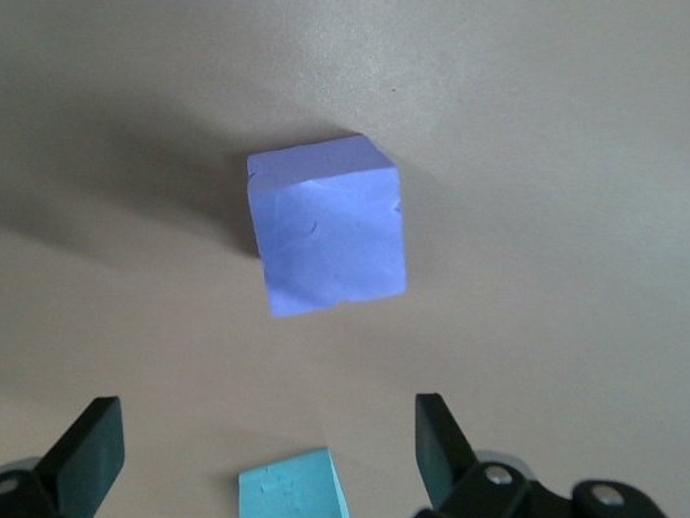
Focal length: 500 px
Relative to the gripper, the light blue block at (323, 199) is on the right.
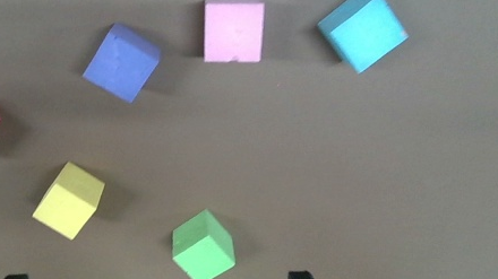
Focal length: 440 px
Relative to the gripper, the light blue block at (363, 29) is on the right.
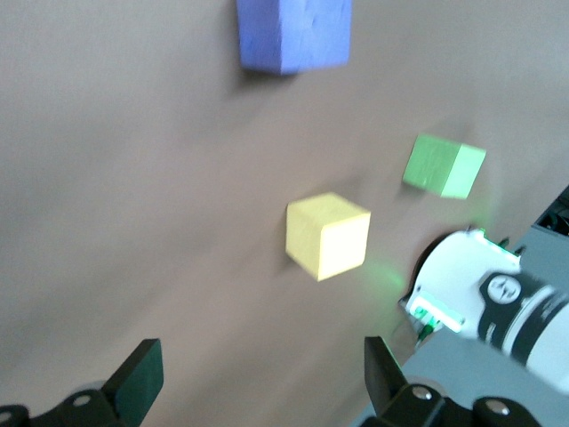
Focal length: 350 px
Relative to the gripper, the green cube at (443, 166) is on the right.
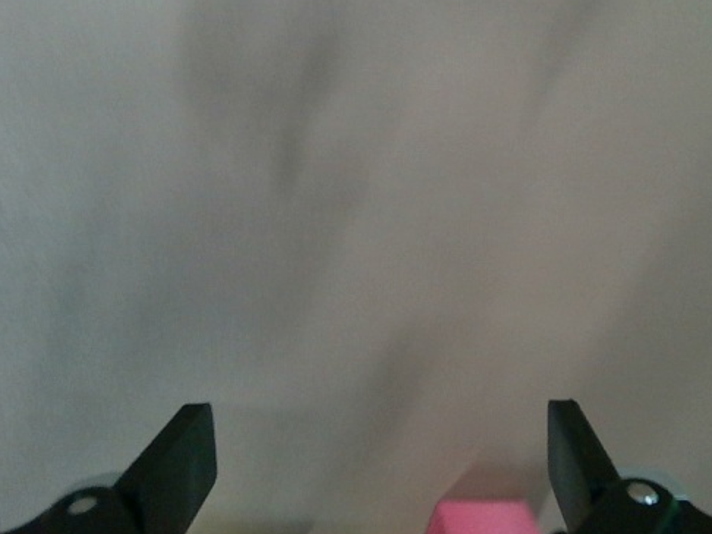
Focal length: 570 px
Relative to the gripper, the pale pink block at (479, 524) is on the right.
